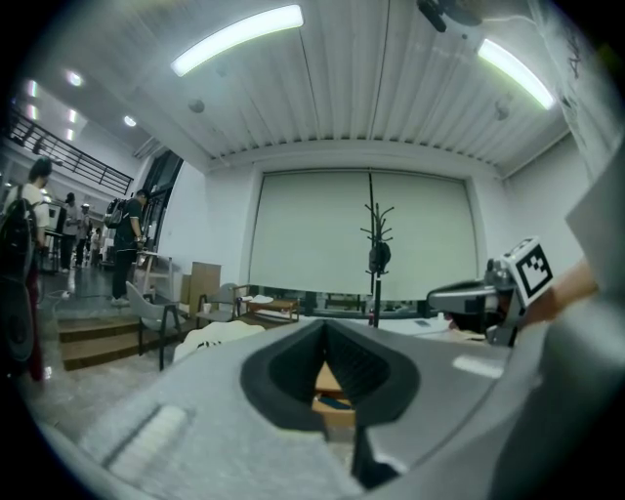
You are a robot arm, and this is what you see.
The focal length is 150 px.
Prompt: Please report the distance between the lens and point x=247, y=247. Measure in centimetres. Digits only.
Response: 199

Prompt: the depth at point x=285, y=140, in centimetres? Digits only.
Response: 193

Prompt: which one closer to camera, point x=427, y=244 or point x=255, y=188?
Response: point x=427, y=244

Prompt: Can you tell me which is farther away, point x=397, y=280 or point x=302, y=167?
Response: point x=302, y=167

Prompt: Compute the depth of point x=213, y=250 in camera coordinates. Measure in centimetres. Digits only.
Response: 195

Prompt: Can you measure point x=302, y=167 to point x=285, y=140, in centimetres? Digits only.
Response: 50

